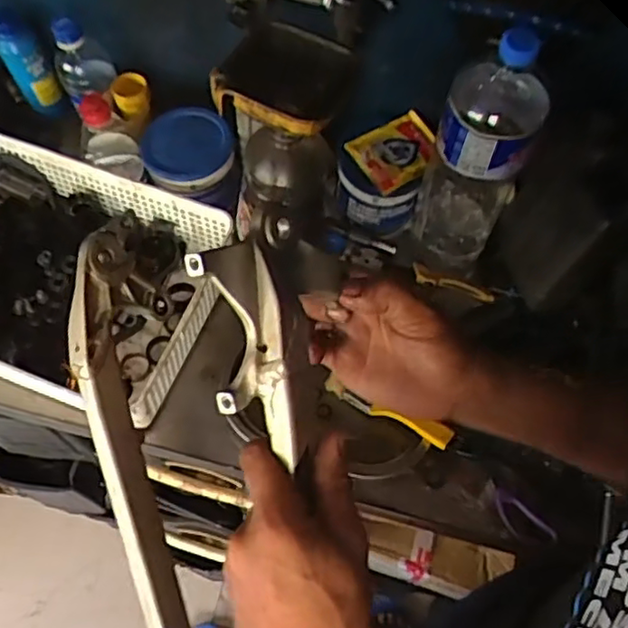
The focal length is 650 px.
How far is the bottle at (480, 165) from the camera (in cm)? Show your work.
Opposite edges: (530, 28), (429, 264)
Real size ~ 25.9 cm
Apparent size = sqrt((530 - 429)**2 + (264 - 28)**2) = 257 px
Distance from the camera = focal length * real size / apparent size = 650 * 25.9 / 257 = 65.5 cm
